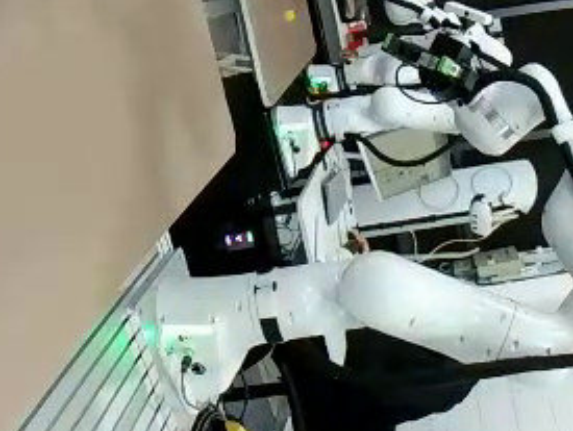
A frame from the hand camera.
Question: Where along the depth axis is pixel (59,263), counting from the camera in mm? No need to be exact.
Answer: 632 mm

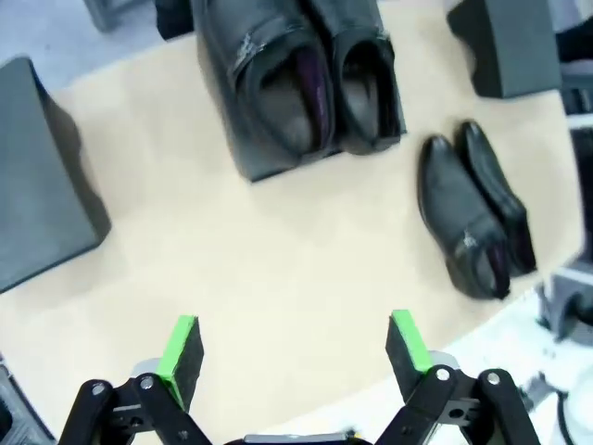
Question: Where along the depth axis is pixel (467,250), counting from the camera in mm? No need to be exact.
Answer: 437 mm

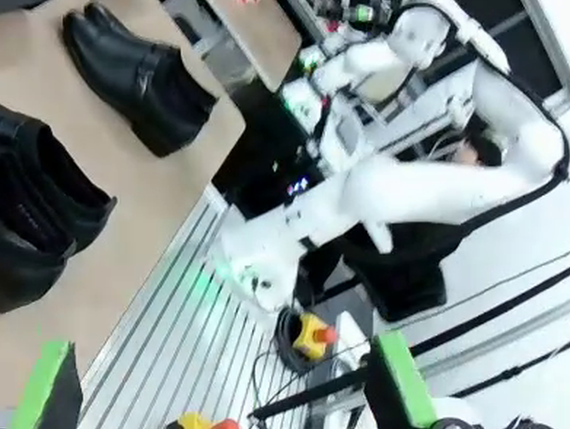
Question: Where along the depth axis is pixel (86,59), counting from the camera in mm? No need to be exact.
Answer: 712 mm

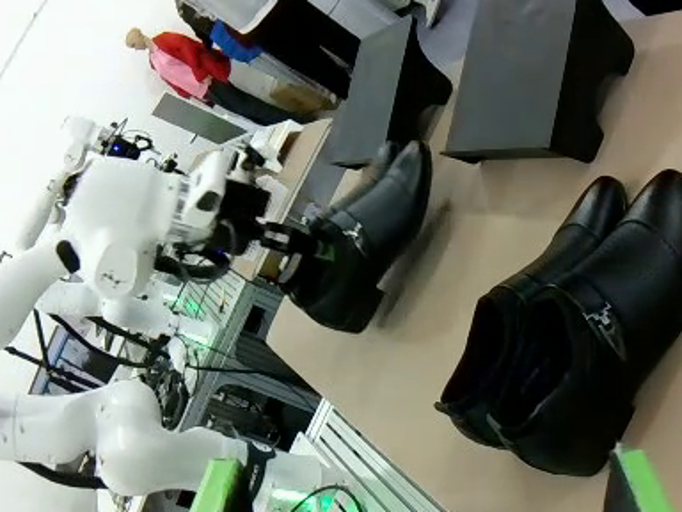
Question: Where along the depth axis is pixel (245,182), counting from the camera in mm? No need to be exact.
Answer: 808 mm

